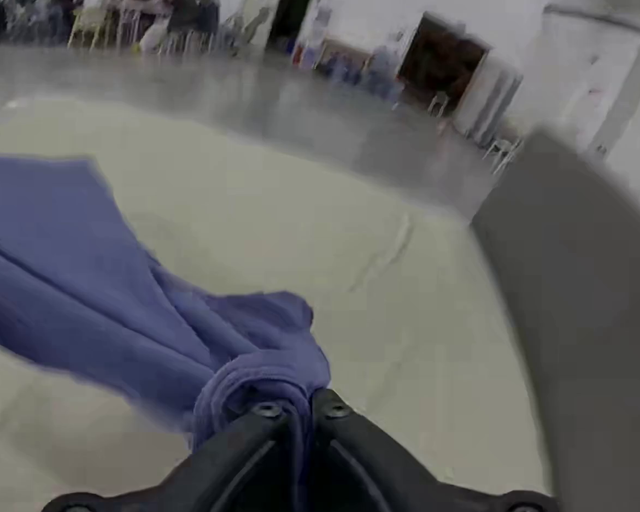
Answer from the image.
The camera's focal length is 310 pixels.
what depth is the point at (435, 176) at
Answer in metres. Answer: 3.175 m
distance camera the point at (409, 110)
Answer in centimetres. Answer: 565.3 cm
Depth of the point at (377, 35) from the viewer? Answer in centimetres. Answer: 518.1 cm
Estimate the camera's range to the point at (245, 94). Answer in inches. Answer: 121.0 in
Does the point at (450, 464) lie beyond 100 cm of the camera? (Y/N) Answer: N
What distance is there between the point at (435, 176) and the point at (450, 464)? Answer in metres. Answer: 3.175 m
